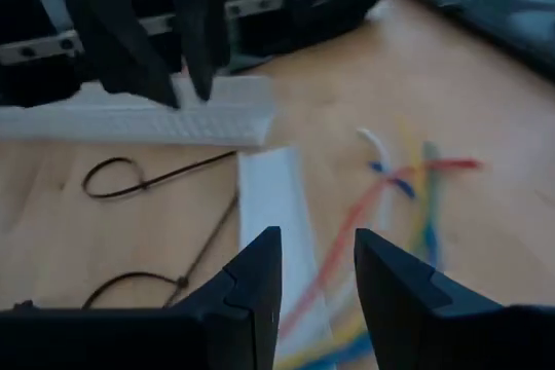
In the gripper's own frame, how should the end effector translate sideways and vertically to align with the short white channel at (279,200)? 1.2 centimeters to the left, 5.4 centimeters down
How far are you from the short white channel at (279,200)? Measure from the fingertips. 17.1 centimeters
